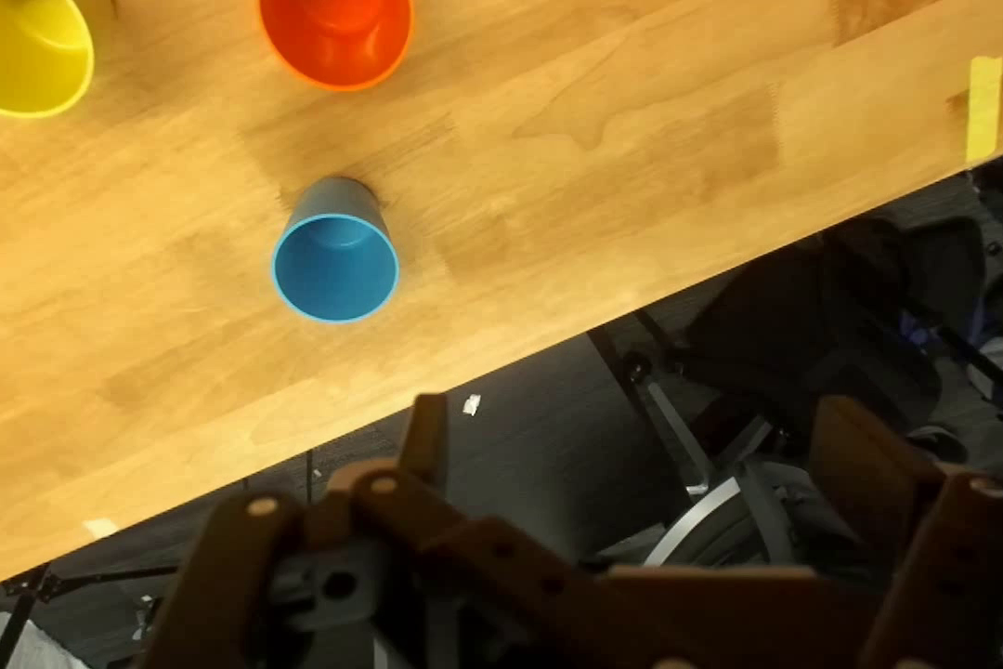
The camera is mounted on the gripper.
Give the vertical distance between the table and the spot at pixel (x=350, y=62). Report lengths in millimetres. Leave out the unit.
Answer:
47
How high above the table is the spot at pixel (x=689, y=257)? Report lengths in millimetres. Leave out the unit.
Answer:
0
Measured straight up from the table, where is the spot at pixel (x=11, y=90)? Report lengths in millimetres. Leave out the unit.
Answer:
64
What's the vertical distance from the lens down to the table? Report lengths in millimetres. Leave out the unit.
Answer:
460
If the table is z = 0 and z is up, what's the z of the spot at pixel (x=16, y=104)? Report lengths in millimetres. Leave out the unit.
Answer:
78
